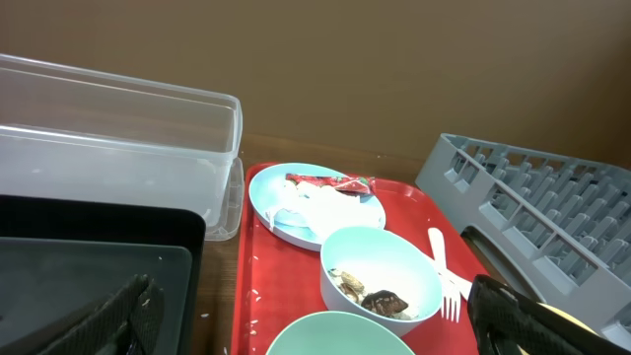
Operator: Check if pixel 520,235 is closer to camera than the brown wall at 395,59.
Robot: Yes.
